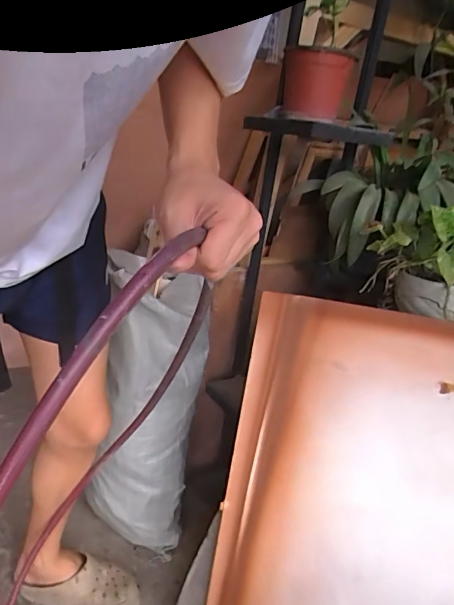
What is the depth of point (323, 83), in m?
0.798
